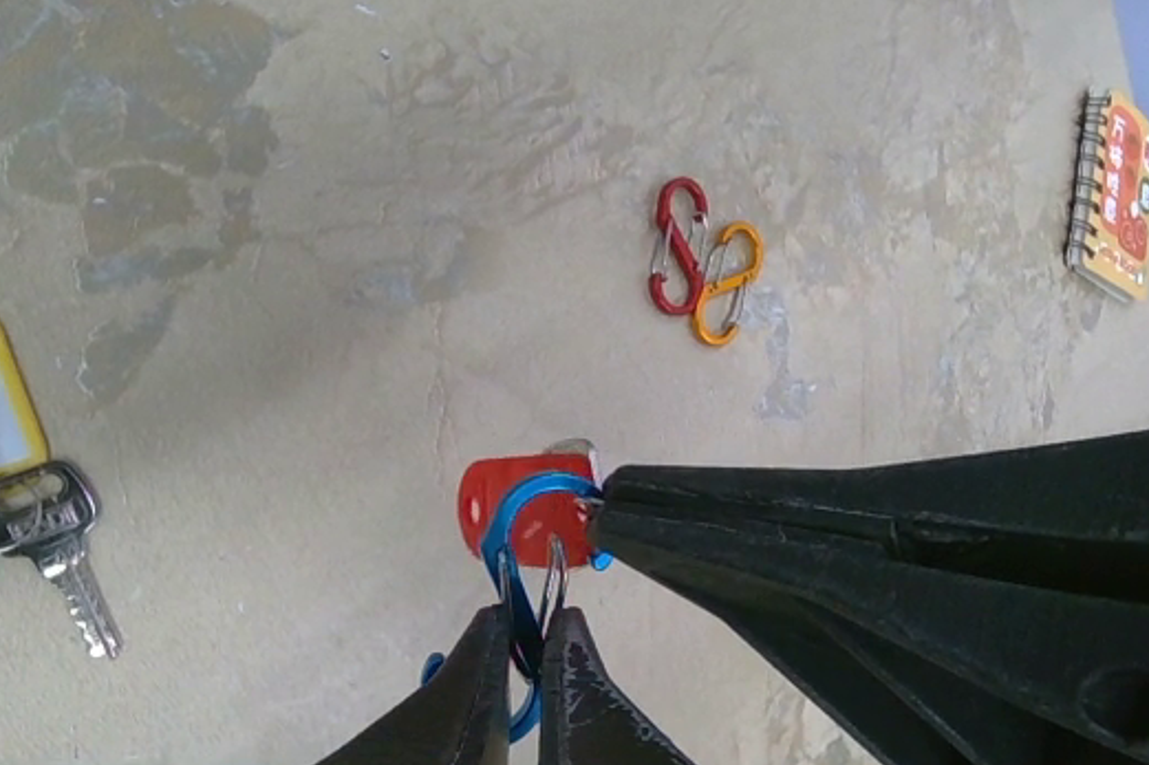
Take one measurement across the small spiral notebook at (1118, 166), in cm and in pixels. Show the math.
Actual size: about 11.1 cm
Opposite edges: (1104, 289), (1126, 99)
Size in the image = sqrt((1126 - 1104)^2 + (289 - 99)^2) = 191 px
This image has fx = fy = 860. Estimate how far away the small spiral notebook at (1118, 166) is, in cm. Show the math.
Depth = focal length * actual size / size in the image = 860 * 11.1 / 191 = 50.0 cm
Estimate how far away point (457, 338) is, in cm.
27.6
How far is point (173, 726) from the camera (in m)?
0.23
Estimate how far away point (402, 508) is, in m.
0.27
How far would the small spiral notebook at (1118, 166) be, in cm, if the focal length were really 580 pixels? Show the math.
Depth = focal length * actual size / size in the image = 580 * 11.1 / 191 = 33.7 cm
